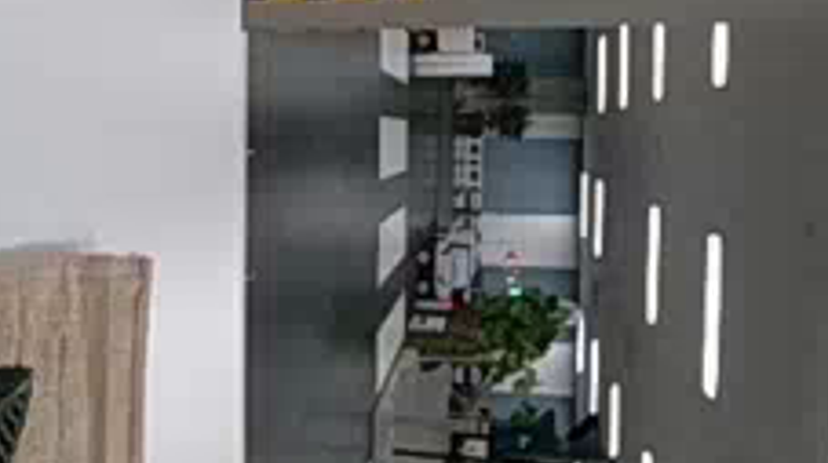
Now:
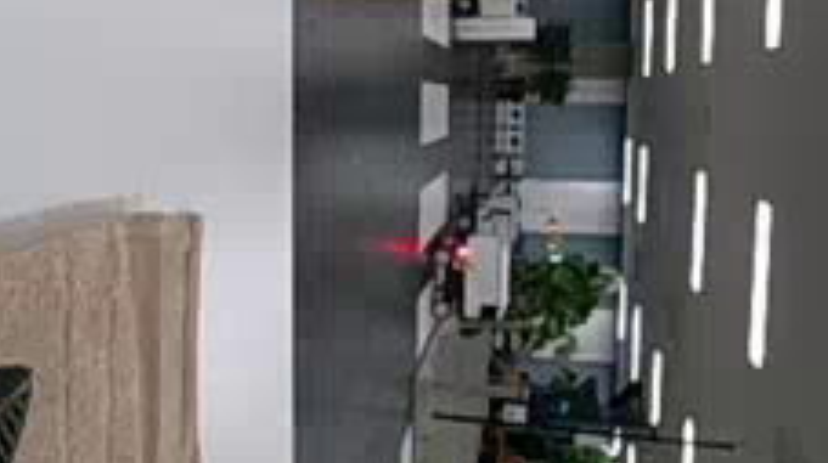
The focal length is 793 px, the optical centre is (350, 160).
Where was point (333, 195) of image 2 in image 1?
[290, 226]
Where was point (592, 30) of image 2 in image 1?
[548, 67]
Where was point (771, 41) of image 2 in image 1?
[718, 80]
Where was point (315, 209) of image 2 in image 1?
[273, 243]
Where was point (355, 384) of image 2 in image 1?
[314, 420]
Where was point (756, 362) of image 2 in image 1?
[710, 394]
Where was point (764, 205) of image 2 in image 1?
[715, 238]
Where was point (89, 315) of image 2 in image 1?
[38, 344]
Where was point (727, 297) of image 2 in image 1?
[681, 329]
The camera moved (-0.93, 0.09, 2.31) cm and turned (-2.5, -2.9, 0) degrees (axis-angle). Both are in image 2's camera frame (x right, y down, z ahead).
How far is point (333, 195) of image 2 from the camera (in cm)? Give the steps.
In image 1: (290, 226)
Lens distortion: small
Without the rotation = (290, 226) rotated by (2.5, 2.9, 0) degrees = (330, 191)
Disparity in y = 191 - 195 = -4 px, too small to triangulate
Depth: about 397.1 cm
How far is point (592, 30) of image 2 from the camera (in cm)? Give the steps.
In image 1: (548, 67)
Lens distortion: small
Without the rotation = (548, 67) rotated by (2.5, 2.9, 0) degrees = (593, 30)
Disparity in x = 593 - 592 = 1 px, too small to triangulate
Depth: about 1188.4 cm
